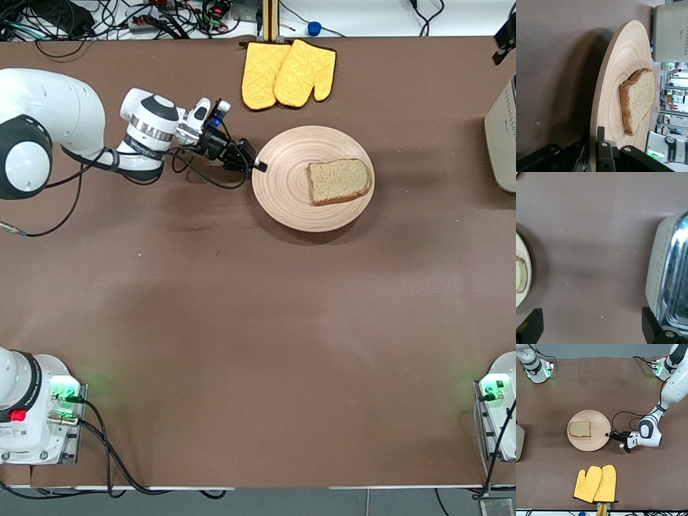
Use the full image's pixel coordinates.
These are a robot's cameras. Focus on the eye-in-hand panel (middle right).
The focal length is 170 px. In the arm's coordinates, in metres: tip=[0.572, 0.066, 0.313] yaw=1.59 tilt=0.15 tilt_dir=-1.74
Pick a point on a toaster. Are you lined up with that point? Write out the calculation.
Toaster: at (658, 275)
Where the gripper would land: (615, 261)
Gap right in the image: about 0.092 m
Gap up in the image: about -0.003 m
Image right, in the arm's axes = (cos(yaw), sin(yaw)) = (cos(1.59), sin(1.59)) = (-0.019, 1.000)
Image up, in the arm's axes = (-sin(yaw), cos(yaw)) = (-1.000, -0.019)
Move = gap right * image right + gap up * image up = 0.092 * (-0.019, 1.000) + (-0.003) * (-1.000, -0.019) = (0.001, 0.092) m
Target = tip + move = (0.572, 0.066) + (0.001, 0.092) = (0.573, 0.158) m
Distance to move = sqrt(0.001^2 + 0.092^2) = 0.092 m
Lined up (within 0.02 m)? 0.092 >= 0.02, so no
